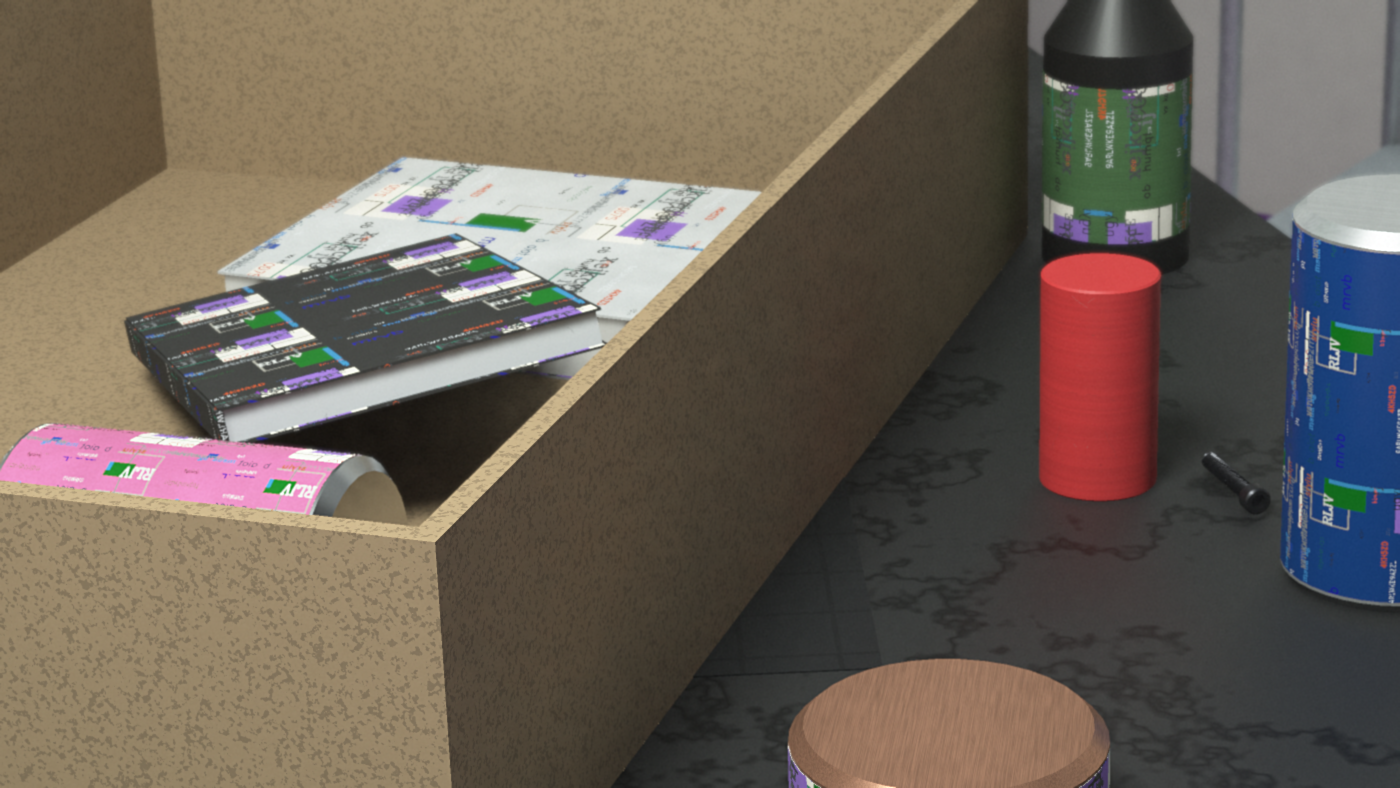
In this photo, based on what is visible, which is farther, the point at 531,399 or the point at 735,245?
the point at 531,399

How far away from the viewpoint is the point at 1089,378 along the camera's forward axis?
41.88 inches

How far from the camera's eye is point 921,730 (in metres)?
0.855

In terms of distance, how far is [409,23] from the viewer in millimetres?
1389

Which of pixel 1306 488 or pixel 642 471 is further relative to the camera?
pixel 1306 488

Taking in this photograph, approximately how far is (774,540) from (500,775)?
9.01 inches

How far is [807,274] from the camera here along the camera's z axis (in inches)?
41.04

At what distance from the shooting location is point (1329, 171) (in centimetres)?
422.3

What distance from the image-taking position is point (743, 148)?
4.459 feet

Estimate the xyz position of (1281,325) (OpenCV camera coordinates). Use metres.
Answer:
(0.220, -0.026, 1.230)

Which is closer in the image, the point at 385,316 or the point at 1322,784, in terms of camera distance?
the point at 1322,784

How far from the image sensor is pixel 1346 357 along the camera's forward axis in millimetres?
966

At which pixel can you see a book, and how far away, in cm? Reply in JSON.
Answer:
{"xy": [358, 337], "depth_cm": 108.0}

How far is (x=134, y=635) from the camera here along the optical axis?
0.808 m

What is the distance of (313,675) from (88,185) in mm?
637

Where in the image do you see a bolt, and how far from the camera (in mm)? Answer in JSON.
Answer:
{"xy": [1238, 484], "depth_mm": 1072}

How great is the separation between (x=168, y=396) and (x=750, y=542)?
0.281m

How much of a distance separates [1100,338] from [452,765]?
34.5 cm

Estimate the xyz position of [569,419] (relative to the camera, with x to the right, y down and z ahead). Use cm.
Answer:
(-3.4, 0.7, 84.8)
